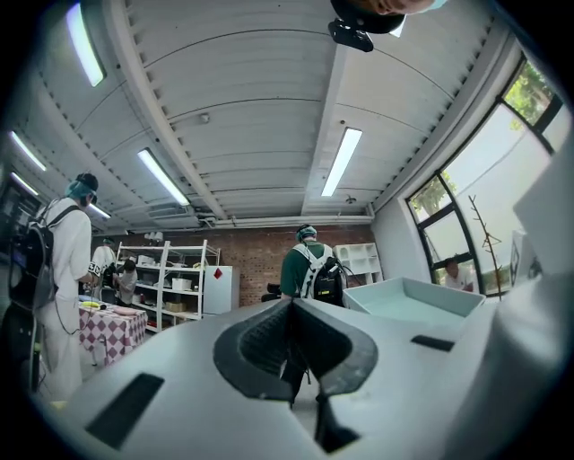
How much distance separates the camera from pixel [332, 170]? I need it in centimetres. 174.5
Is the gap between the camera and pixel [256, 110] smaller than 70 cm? no
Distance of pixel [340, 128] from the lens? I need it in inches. 57.0
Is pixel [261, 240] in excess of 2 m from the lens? yes
